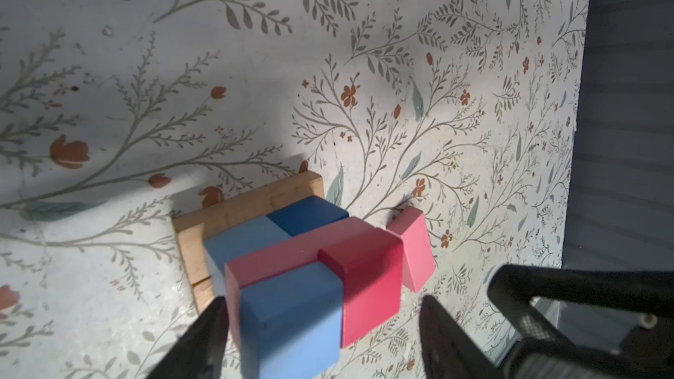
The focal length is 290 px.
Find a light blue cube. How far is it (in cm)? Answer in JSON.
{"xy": [289, 305], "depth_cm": 8.5}
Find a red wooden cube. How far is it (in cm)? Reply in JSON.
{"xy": [363, 259], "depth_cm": 10.0}
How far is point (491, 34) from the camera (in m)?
0.27
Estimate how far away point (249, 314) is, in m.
0.08
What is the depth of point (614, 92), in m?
0.46
